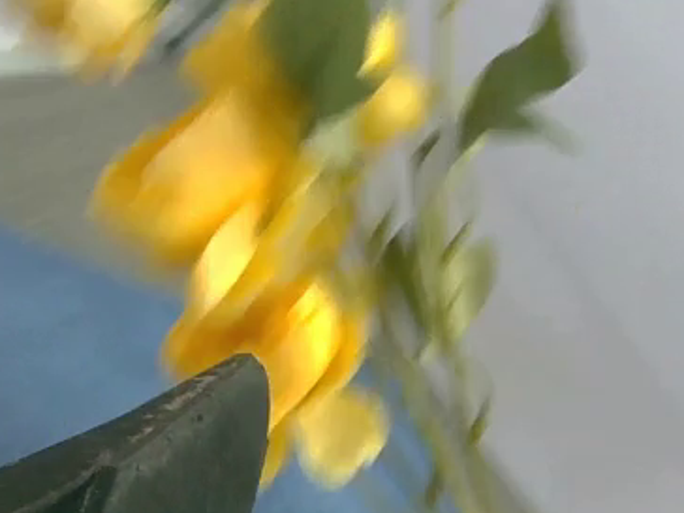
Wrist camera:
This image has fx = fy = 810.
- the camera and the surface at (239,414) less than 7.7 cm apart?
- no
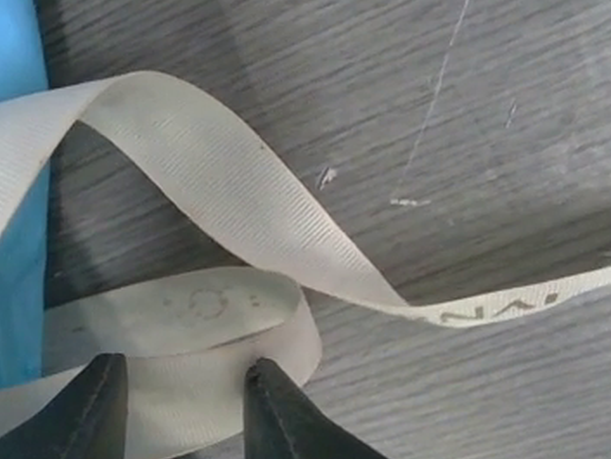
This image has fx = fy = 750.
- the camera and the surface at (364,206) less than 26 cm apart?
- yes
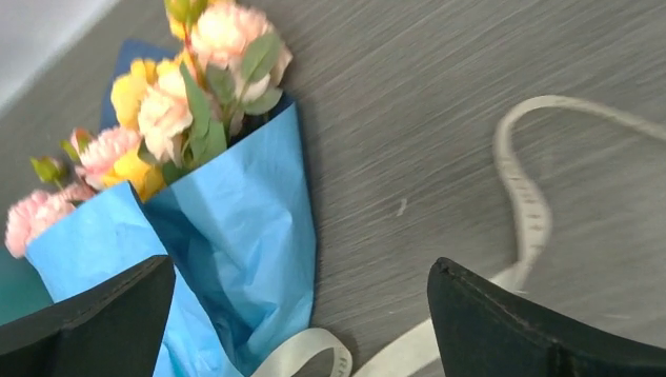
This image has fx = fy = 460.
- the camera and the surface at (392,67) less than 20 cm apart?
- no
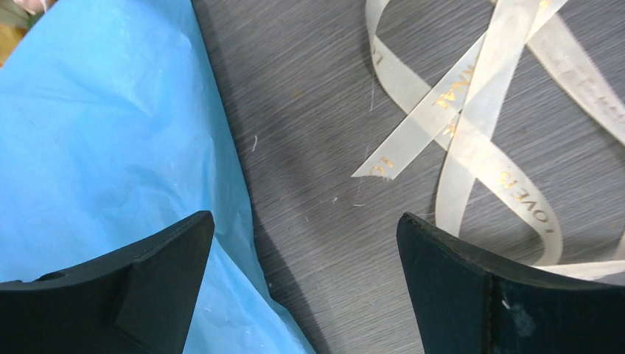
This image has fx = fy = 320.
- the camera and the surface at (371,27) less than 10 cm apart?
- no
